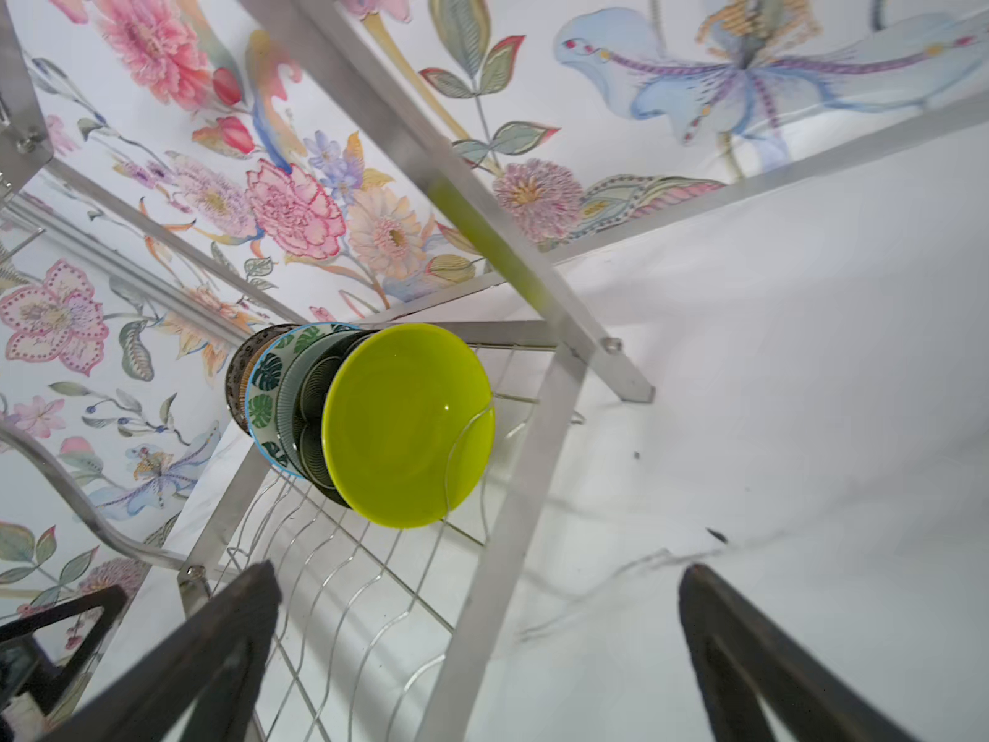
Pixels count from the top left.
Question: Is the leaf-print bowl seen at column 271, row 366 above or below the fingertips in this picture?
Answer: Above.

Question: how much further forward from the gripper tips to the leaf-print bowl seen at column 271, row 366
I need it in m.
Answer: 0.218 metres.

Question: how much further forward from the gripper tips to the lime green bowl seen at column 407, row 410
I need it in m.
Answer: 0.168 metres.

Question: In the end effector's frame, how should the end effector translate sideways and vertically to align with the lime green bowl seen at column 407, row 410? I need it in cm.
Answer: Left by 4.6 centimetres, down by 6.4 centimetres.

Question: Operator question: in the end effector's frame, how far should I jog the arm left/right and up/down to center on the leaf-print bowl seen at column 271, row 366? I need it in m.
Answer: Left by 0.158 metres, down by 0.061 metres.

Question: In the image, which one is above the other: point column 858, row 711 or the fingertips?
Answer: The fingertips.

